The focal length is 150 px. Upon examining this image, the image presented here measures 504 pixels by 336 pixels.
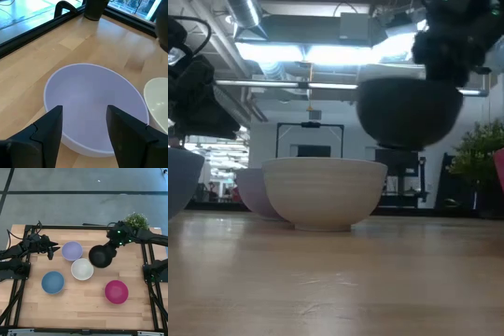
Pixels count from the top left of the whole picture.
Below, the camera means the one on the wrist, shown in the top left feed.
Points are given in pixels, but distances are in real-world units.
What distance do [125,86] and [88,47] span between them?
8.87 inches

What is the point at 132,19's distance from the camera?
667 mm

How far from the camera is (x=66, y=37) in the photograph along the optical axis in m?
0.456

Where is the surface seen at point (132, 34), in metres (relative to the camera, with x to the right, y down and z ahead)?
(0.187, -0.194, 0.607)

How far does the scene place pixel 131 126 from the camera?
0.074 m

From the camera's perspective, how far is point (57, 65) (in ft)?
1.168

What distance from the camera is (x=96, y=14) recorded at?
1.891 ft

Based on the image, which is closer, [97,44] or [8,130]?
[8,130]

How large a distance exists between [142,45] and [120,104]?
1.219 feet

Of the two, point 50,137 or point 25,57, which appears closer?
point 50,137

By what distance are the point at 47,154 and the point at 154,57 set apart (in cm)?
52.8

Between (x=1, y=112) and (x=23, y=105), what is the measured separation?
0.037 metres

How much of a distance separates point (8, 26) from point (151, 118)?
2.238m

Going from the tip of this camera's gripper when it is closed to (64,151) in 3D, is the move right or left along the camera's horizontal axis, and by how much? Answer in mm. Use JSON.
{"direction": "left", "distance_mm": 31}

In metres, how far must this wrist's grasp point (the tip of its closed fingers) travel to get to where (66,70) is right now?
0.144

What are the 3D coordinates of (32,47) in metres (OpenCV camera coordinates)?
(-0.131, -0.094, 0.378)

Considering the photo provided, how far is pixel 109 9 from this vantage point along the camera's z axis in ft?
2.224

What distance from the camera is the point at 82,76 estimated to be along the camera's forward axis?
0.271 metres

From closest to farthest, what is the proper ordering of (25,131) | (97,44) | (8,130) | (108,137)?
1. (25,131)
2. (8,130)
3. (108,137)
4. (97,44)

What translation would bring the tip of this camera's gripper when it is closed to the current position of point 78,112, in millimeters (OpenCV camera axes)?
(-11, 33, 171)

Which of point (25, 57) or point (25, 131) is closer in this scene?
point (25, 131)

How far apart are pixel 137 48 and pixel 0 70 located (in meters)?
0.431

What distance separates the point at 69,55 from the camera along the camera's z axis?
39.7 centimetres

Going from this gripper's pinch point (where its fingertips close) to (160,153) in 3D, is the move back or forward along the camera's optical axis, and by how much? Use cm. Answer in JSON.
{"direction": "back", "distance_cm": 5.7}

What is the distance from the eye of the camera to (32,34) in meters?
0.396

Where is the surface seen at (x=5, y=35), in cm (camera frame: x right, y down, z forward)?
(-99.7, -61.5, 182.1)

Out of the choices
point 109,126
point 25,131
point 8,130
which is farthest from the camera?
point 8,130
